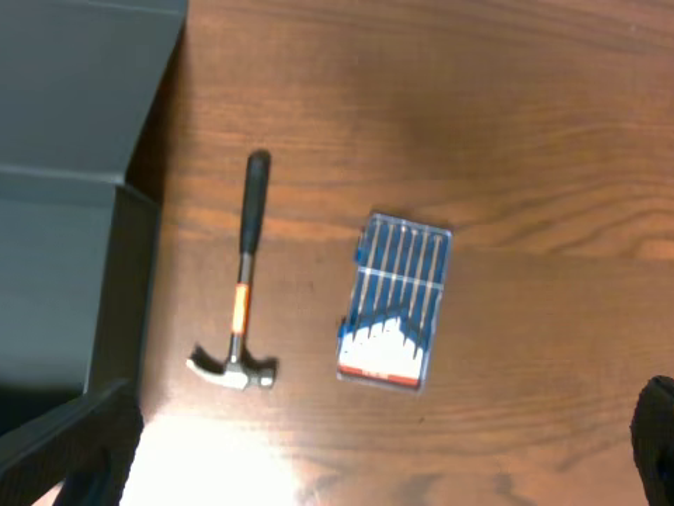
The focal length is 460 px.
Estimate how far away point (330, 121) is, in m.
0.387
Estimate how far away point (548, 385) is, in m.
0.384
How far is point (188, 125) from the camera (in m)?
0.374
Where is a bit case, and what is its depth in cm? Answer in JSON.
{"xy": [395, 319], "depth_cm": 37.2}
